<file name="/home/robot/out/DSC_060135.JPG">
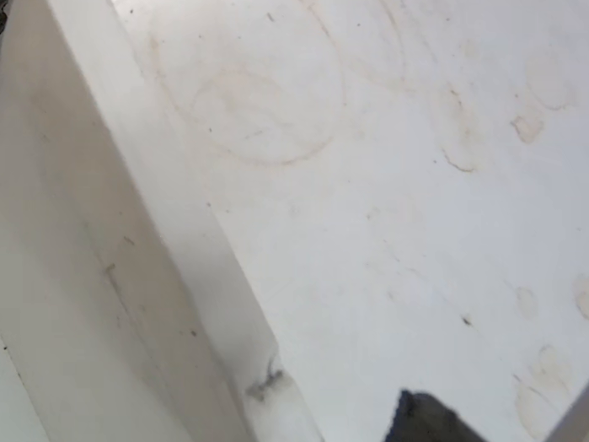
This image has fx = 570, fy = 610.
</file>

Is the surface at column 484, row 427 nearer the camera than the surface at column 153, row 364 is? no
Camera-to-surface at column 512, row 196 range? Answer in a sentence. Relative to the camera, the surface at column 512, row 196 sits at a depth of 219 millimetres.
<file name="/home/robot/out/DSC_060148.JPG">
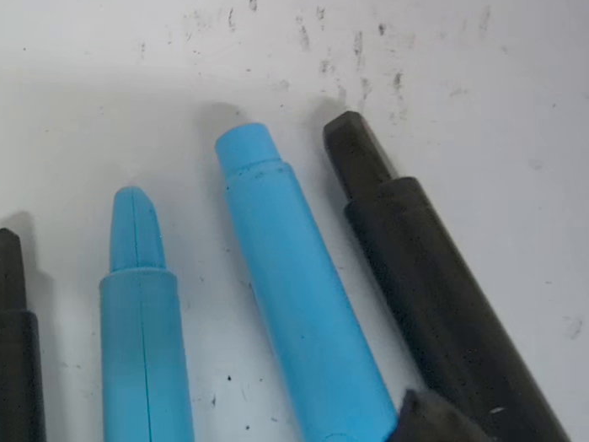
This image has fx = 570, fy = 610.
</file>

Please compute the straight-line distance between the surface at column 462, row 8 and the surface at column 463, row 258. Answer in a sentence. The Euclidean distance from the surface at column 462, row 8 to the surface at column 463, row 258 measures 127 millimetres.
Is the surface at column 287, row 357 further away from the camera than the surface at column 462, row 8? no
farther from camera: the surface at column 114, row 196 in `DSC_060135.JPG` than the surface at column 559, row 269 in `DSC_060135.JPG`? no
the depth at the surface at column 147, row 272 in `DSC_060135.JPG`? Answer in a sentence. The distance from the camera to the surface at column 147, row 272 in `DSC_060135.JPG` is 129 millimetres.
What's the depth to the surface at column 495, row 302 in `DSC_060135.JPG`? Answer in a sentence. The camera depth at the surface at column 495, row 302 in `DSC_060135.JPG` is 201 millimetres.
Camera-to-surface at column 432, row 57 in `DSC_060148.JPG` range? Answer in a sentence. The depth of the surface at column 432, row 57 in `DSC_060148.JPG` is 292 millimetres.
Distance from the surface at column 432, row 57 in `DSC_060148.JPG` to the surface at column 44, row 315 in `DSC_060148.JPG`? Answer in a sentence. A straight line from the surface at column 44, row 315 in `DSC_060148.JPG` to the surface at column 432, row 57 in `DSC_060148.JPG` would be 212 millimetres long.
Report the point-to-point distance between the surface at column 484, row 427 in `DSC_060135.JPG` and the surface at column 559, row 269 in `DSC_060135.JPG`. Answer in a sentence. The actual distance between the surface at column 484, row 427 in `DSC_060135.JPG` and the surface at column 559, row 269 in `DSC_060135.JPG` is close to 61 millimetres.
